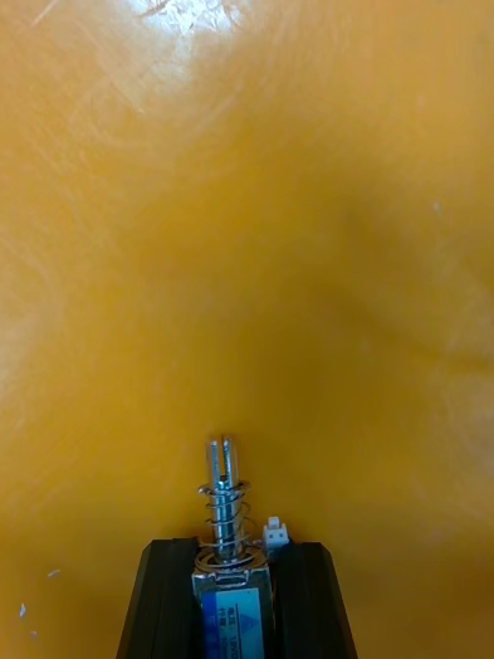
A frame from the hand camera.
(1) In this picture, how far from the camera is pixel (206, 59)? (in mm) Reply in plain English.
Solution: The estimated depth of pixel (206, 59) from the camera is 71 mm.
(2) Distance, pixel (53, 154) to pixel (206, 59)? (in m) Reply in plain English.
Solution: Pixel (53, 154) and pixel (206, 59) sit about 0.027 m from each other.
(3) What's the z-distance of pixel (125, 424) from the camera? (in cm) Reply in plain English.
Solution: From the viewpoint of this photo, pixel (125, 424) is 9.3 cm away.
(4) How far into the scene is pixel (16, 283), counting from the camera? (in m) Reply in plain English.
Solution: Pixel (16, 283) has a depth from the camera of 0.083 m.
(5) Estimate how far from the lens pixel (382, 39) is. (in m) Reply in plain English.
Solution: From where the picture was taken, pixel (382, 39) is about 0.071 m away.
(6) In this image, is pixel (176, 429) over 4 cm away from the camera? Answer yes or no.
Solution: yes
